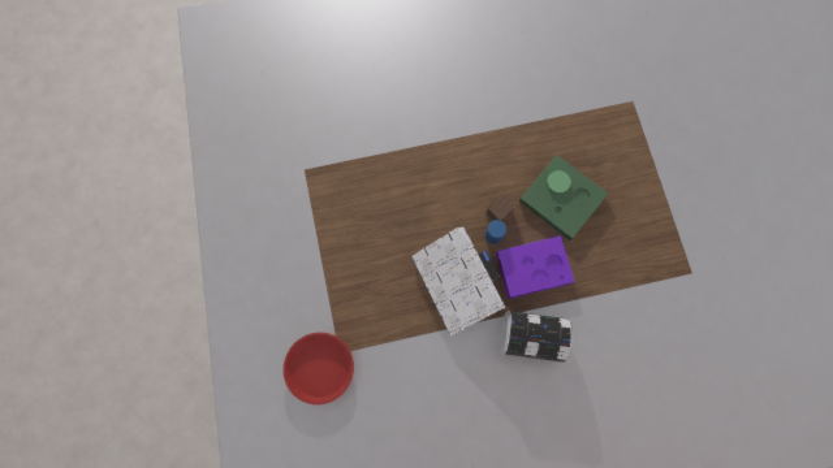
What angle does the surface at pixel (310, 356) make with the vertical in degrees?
90 degrees

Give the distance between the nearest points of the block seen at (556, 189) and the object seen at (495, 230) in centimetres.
6.7 cm

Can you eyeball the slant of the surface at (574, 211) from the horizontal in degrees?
0 degrees

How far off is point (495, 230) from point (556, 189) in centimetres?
14.7 cm

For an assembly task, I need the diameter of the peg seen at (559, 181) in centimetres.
4.3 cm

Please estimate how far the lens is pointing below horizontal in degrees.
76 degrees

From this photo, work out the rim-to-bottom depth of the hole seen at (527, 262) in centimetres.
0.4 cm

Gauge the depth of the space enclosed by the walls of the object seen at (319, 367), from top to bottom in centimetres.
1.7 cm

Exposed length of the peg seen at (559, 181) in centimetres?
1.0 cm

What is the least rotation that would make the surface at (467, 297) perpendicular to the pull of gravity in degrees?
34 degrees

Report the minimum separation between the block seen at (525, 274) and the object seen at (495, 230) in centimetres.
1.7 cm

